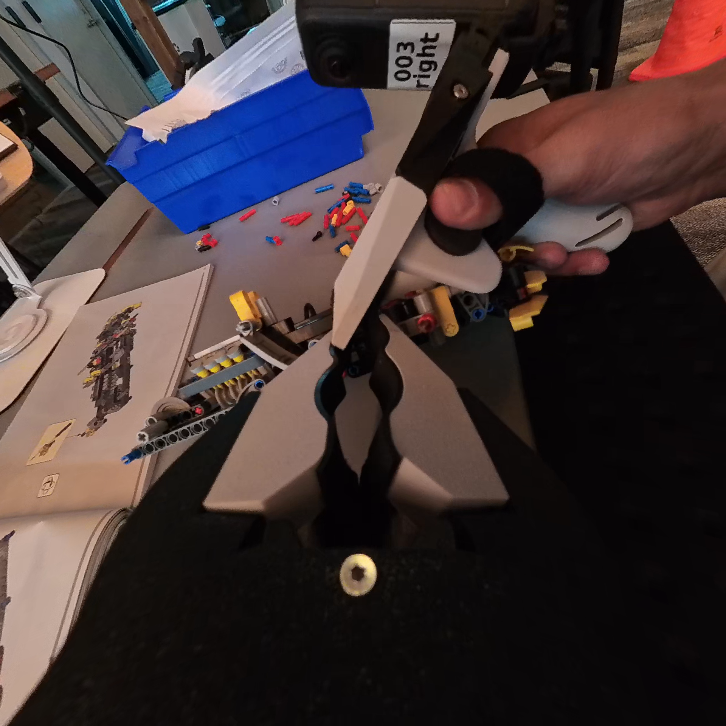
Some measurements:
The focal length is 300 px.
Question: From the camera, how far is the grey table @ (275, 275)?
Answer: Its depth is about 12.3 inches.

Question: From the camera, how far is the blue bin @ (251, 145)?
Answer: Its depth is about 13.8 inches.

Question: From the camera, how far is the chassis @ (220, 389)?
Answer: Its depth is about 6.9 inches.

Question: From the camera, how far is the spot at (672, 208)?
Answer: Its depth is about 5.7 inches.

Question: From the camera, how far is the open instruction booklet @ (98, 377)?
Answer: Its depth is about 11.9 inches.

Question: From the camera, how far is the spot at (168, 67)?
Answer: Its depth is about 124.2 inches.

